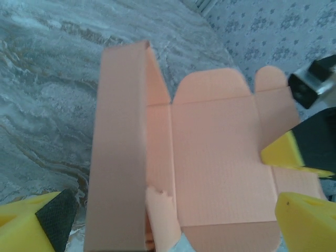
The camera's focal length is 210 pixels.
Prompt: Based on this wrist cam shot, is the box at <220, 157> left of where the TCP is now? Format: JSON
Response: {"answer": false}

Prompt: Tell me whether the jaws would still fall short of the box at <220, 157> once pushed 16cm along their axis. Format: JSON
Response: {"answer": false}

